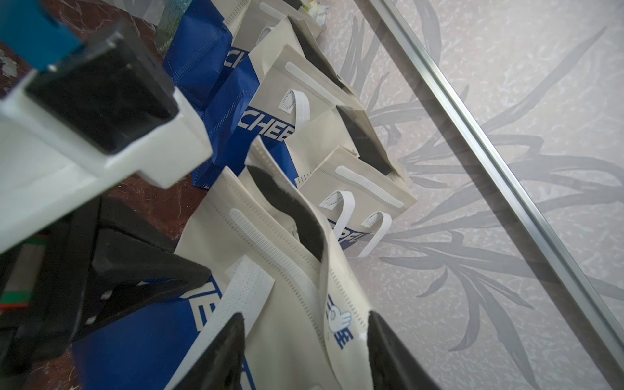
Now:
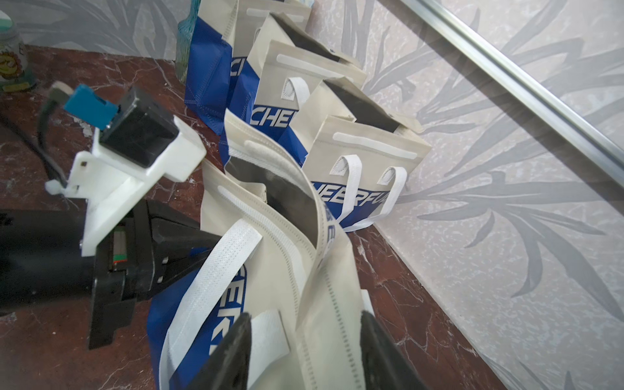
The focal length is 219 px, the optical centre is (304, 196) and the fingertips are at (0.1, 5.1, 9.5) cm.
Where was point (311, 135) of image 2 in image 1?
[308, 159]
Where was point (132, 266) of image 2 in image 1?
[34, 321]
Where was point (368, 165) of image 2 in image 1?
[358, 205]
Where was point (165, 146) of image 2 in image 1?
[150, 129]
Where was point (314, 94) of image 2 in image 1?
[321, 116]
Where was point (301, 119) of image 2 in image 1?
[299, 138]
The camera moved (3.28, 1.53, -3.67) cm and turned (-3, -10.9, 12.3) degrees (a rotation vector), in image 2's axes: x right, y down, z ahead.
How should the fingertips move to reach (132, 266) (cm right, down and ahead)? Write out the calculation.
In image 1: (34, 321)
Lens distortion: small
With the camera's turn undone = (34, 321) rotated by (3, 10.9, -12.3) degrees = (149, 327)
Shift in y = 327 - 266 = 61 px
Pixels from centre = 327 - 196 = 131 px
Depth = (focal length * move down - pixels from centre * move ahead) / shift = (219 * 1.53 - 131 * (-3.67)) / 61 = (335.07 - (-480.77)) / 61 = 815.84 / 61 = 13.4 cm
Right of the camera ≈ -10.5 cm
Down from the camera ≈ 4.0 cm
Offset = (right, down, depth) - fingertips = (-10.5, 4.0, 13.4) - (0.1, 5.1, 9.5) = (-10.6, -1.1, 3.9) cm
Is that point where the fingertips would close? no
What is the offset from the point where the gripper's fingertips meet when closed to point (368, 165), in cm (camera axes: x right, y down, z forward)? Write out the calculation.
In image 1: (358, 205)
Lens distortion: small
With the camera's turn undone = (358, 205) rotated by (3, 10.9, -12.3) degrees = (404, 177)
Shift in x = 404 - 368 = 36 px
Pixels from centre = 404 - 304 = 100 px
Depth = (focal length * move right - pixels from centre * move ahead) / shift = (219 * 3.28 - 100 * (-3.67)) / 36 = (718.32 - (-367)) / 36 = 1085.32 / 36 = 30.1 cm
Right of the camera ≈ 8.7 cm
Down from the camera ≈ -3.9 cm
Offset = (right, down, depth) - fingertips = (8.7, -3.9, 30.1) - (0.1, 5.1, 9.5) = (8.6, -9.0, 20.6) cm
Is that point where the fingertips would close? no
